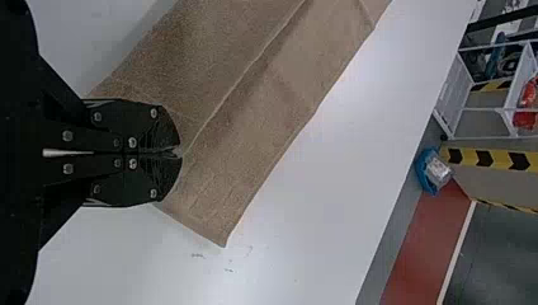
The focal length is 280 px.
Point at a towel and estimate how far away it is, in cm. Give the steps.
Pixel: (254, 108)
Edge pixels: (156, 23), (303, 125)
Apparent size = sqrt((303 - 156)^2 + (125 - 23)^2) = 179 px
Real size: about 20.8 cm
Distance from the camera = focal length * real size / apparent size = 280 * 20.8 / 179 = 32.5 cm
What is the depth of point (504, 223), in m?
3.174
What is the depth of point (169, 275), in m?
0.302
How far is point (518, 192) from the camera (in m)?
2.068
